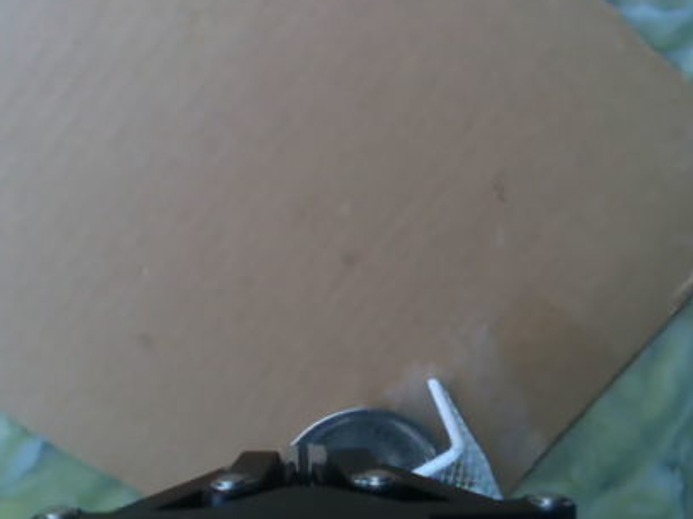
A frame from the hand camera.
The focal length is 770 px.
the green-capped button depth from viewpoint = Not in frame.
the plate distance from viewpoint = 35 cm.
